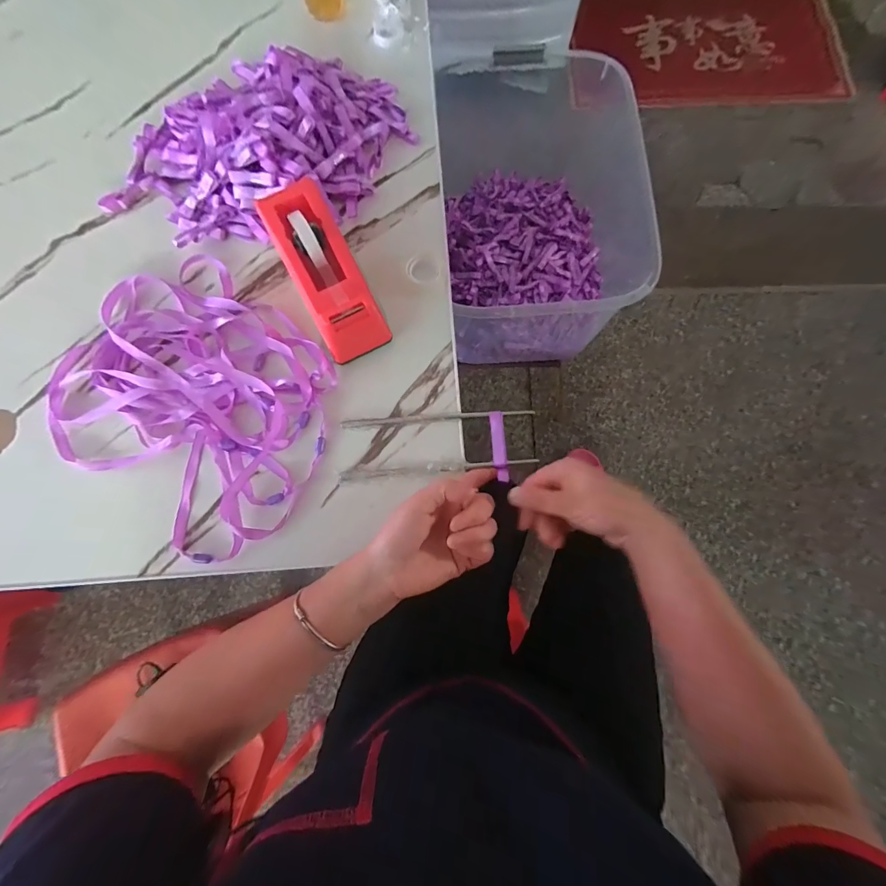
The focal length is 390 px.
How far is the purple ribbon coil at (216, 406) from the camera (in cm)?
37.3
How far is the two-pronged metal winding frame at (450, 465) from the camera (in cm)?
37.1
